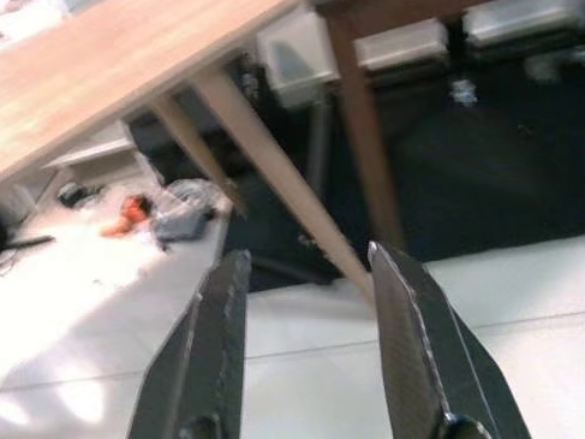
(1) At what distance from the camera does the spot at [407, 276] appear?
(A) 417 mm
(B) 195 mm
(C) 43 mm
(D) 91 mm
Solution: (D)
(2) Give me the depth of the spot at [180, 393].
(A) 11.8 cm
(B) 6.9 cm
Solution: (B)
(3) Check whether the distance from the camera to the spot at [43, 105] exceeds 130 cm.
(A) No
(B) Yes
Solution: (A)
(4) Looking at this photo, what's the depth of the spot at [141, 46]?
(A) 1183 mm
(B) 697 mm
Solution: (B)
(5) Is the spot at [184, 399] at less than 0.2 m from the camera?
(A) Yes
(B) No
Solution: (A)
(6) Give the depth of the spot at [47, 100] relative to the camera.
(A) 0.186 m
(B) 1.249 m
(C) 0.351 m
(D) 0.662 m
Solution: (D)
